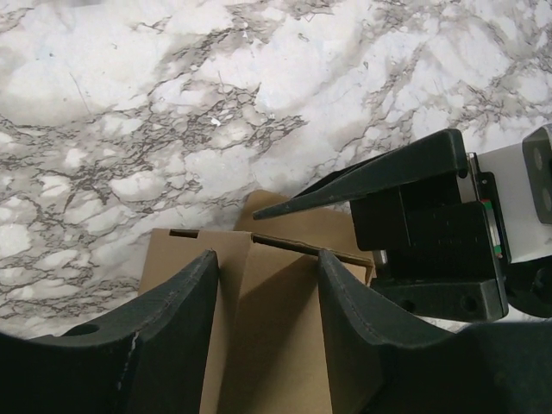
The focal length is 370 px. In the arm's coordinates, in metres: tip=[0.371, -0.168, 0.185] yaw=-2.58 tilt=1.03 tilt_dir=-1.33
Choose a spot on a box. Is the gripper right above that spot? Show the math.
Box: at (266, 379)
Going straight down, the gripper lands at: (266, 258)
Offset right in the picture ≈ -0.003 m
Offset up in the picture ≈ -0.044 m
Picture right, in the arm's axes = (cos(yaw), sin(yaw)) = (cos(-2.58), sin(-2.58)) = (-0.846, -0.533)
Picture up, in the arm's axes = (-sin(yaw), cos(yaw)) = (0.533, -0.846)
Move = offset right · picture right + offset up · picture up = -0.003 · (-0.846, -0.533) + (-0.044) · (0.533, -0.846) = (-0.021, 0.039) m
Goal = tip + move = (0.371, -0.168) + (-0.021, 0.039) = (0.350, -0.129) m
Length of the move = √((-0.021)² + 0.039²) = 0.044 m
Lined up (within 0.02 m)? 0.044 ≥ 0.02, so no
